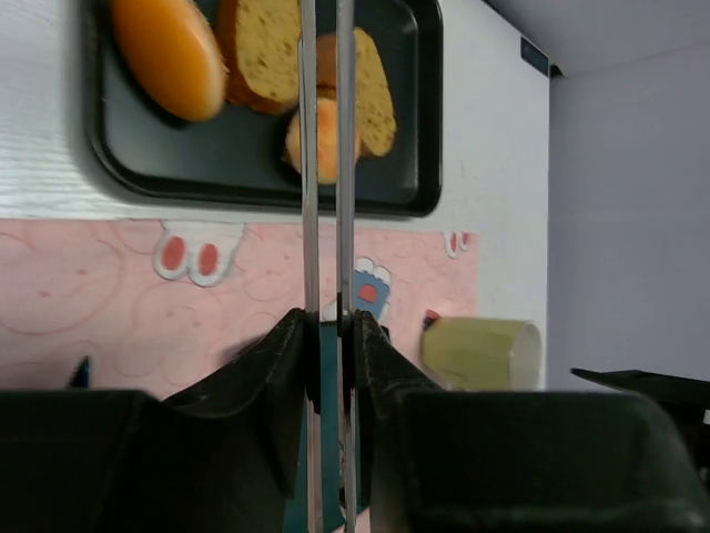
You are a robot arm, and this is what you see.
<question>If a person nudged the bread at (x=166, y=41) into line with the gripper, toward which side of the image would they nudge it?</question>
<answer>right</answer>
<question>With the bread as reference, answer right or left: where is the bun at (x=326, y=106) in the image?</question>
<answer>right</answer>
